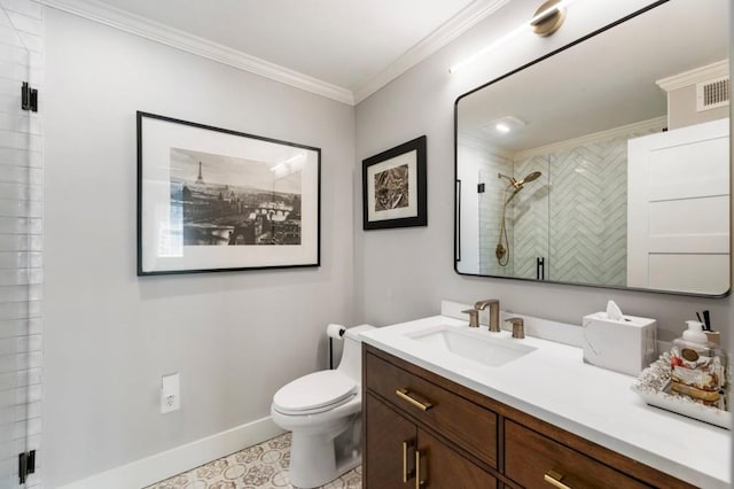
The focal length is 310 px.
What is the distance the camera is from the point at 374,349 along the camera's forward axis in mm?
1219

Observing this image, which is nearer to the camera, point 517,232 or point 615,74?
point 615,74

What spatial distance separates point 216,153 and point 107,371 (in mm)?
1212

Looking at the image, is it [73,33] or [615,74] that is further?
[73,33]

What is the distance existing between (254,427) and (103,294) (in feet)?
3.66

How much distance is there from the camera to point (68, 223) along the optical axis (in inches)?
55.4

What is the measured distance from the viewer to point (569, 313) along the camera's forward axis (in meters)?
1.17

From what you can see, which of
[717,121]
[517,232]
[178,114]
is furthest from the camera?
[178,114]

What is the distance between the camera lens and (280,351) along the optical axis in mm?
2002

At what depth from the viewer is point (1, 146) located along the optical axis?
4.09ft

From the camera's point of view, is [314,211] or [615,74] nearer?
[615,74]

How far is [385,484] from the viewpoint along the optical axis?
1.17 metres

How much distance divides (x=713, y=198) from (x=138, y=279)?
2.24 m

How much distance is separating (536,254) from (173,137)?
1841mm

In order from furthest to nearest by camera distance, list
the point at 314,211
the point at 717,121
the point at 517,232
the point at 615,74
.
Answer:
the point at 314,211
the point at 517,232
the point at 615,74
the point at 717,121

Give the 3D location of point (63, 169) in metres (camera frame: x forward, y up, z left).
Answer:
(1.40, 0.34, 1.36)

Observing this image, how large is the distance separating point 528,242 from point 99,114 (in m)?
2.03

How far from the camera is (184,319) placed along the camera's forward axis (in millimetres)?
1685

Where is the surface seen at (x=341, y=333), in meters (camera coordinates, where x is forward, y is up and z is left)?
(1.98, -0.56, 0.16)

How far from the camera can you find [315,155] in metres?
2.13

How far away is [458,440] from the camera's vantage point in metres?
0.89

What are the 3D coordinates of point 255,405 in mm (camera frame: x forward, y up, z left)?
(1914, -985, 684)

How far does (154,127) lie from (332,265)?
1.29 m
